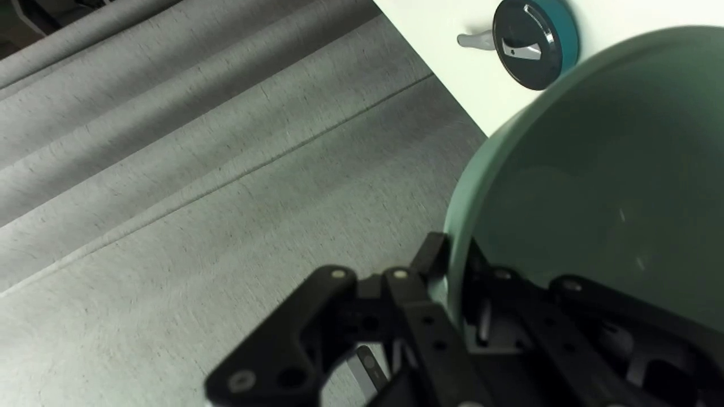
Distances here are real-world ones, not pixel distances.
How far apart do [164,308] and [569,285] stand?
1.06 meters

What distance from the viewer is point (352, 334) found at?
0.10 m

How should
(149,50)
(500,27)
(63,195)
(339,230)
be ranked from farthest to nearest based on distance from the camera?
1. (149,50)
2. (63,195)
3. (339,230)
4. (500,27)

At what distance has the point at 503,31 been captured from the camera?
0.51 m

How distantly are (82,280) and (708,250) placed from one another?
3.989ft

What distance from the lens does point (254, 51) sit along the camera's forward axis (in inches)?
46.78

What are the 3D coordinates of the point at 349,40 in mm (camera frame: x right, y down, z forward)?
(-39, -438, 1107)

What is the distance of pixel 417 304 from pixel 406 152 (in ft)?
3.10

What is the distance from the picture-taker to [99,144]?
1143mm

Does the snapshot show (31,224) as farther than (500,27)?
Yes

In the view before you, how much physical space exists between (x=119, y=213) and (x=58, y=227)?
0.16 metres

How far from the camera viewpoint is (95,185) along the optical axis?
3.549ft

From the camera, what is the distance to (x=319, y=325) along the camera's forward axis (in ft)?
0.34

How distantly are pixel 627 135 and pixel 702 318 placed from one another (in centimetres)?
9.3

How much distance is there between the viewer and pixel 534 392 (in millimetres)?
84

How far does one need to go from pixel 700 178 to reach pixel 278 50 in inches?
45.95

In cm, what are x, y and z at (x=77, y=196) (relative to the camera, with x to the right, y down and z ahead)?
(-74.5, -2.2, 107.7)

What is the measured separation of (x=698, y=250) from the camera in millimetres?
193

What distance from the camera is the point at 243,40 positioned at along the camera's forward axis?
1190mm

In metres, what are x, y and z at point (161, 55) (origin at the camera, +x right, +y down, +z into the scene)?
(-0.576, -0.424, 1.178)

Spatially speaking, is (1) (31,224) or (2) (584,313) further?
(1) (31,224)

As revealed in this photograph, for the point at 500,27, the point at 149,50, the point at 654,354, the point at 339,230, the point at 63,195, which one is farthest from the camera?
the point at 149,50
